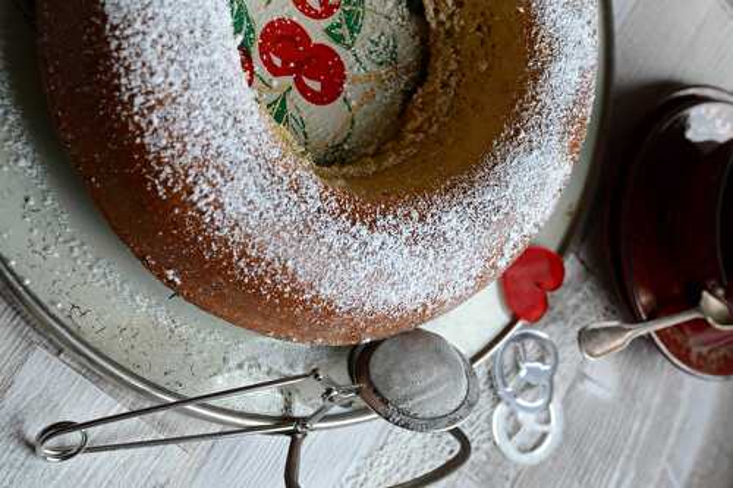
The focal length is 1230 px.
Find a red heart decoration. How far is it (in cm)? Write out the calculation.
Pixel: (532, 282)
Edge pixels: (516, 315), (547, 249)
Apparent size = sqrt((547 - 516)^2 + (315 - 249)^2) = 73 px
True size: about 3.0 cm
Distance = focal length * true size / apparent size = 1230 * 3.0 / 73 = 50.5 cm
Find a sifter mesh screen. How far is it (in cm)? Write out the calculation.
Pixel: (420, 374)
Edge pixels: (373, 353), (465, 396)
Apparent size = sqrt((465 - 373)^2 + (396 - 353)^2) = 102 px
True size: about 3.7 cm
Distance = focal length * true size / apparent size = 1230 * 3.7 / 102 = 44.6 cm
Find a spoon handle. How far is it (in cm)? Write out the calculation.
Pixel: (625, 333)
Edge pixels: (579, 345), (701, 312)
Apparent size = sqrt((701 - 579)^2 + (345 - 312)^2) = 126 px
True size: about 5.4 cm
Distance = focal length * true size / apparent size = 1230 * 5.4 / 126 = 52.7 cm
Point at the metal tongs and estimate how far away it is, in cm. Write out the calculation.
Pixel: (370, 387)
Edge pixels: (35, 444), (475, 383)
Apparent size = sqrt((475 - 35)^2 + (444 - 383)^2) = 444 px
True size: about 16.2 cm
Distance = focal length * true size / apparent size = 1230 * 16.2 / 444 = 44.9 cm
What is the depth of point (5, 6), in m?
0.397
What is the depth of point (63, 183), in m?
0.405
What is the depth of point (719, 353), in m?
0.561
